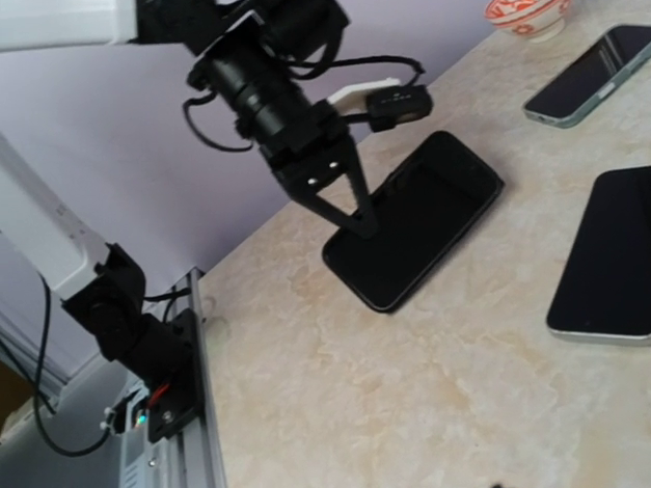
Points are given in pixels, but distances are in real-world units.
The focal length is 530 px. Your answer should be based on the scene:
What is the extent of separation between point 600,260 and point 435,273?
0.138m

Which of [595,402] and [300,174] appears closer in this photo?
[595,402]

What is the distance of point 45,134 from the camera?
0.637 m

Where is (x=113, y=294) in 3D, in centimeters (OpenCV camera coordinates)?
(-20.2, 4.8, 48.3)

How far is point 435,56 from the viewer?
0.737 m

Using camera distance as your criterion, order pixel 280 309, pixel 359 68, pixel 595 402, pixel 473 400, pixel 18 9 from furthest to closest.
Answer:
pixel 359 68 → pixel 280 309 → pixel 18 9 → pixel 473 400 → pixel 595 402

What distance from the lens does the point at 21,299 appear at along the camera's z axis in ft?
2.381

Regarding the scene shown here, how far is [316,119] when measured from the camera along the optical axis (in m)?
0.385

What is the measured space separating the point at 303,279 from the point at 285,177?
162 millimetres

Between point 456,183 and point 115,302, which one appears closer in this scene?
point 456,183

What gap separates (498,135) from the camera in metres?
0.503

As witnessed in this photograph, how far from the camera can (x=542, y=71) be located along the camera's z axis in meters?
0.540

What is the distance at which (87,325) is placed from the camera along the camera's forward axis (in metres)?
0.484

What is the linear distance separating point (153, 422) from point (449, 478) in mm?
325

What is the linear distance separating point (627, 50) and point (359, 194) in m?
0.296

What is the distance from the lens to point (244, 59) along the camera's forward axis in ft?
1.358

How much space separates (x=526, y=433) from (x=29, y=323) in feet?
2.411

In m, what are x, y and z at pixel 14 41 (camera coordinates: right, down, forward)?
(-0.250, -0.163, 0.372)

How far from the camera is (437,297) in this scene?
39.6cm

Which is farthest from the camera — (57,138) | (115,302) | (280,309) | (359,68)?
(359,68)

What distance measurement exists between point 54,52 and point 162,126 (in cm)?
17.0

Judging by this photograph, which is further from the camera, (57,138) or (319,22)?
(57,138)

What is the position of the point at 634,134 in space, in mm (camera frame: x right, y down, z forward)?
(243, -86, 377)
